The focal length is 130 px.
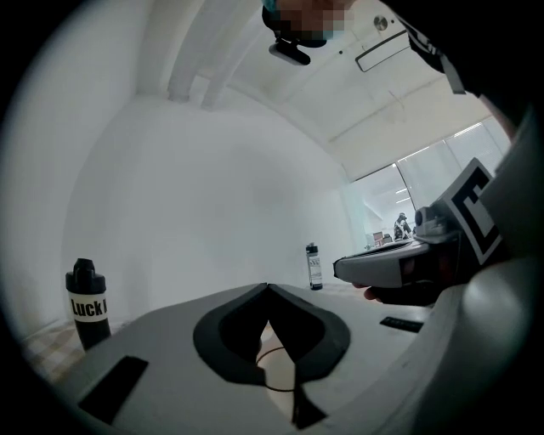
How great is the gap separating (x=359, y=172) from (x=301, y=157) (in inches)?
65.45

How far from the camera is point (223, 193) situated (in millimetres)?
561

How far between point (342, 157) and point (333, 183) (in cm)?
117.5

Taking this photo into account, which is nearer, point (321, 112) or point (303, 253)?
point (303, 253)

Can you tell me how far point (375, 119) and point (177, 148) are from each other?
9.230 feet

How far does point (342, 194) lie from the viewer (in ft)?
4.99

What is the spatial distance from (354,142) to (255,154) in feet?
7.21

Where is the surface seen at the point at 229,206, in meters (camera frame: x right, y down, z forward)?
(-0.195, -0.044, 0.562)

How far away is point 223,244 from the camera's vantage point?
19.60 inches

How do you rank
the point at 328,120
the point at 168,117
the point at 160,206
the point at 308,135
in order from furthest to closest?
the point at 328,120, the point at 308,135, the point at 168,117, the point at 160,206

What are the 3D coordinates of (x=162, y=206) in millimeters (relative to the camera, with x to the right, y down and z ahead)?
(-406, -39, 391)

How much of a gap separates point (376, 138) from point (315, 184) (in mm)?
1871

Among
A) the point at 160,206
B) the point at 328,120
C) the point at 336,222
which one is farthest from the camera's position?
the point at 328,120

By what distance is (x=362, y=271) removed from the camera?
104 millimetres

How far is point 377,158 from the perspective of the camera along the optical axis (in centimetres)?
179.3

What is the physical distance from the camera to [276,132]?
1.02 metres

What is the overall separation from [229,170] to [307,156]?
3.008 ft

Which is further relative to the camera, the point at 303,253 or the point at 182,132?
the point at 303,253

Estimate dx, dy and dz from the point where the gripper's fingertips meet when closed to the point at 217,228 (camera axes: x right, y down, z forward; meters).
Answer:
(-0.234, -0.006, 0.392)

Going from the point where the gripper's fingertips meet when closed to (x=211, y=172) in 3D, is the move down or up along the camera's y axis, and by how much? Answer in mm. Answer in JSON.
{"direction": "up", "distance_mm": 263}

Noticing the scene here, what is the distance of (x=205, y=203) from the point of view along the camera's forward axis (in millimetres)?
498

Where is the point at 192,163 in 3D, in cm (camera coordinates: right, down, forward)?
(-36.1, -24.1, 50.3)

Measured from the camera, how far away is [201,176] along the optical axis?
51.7 centimetres

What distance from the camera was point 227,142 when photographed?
656 millimetres

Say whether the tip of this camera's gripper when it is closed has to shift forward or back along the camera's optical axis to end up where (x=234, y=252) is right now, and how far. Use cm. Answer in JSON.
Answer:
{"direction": "forward", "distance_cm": 40.6}

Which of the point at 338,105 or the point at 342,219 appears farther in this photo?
the point at 338,105

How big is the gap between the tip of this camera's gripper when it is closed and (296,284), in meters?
0.66
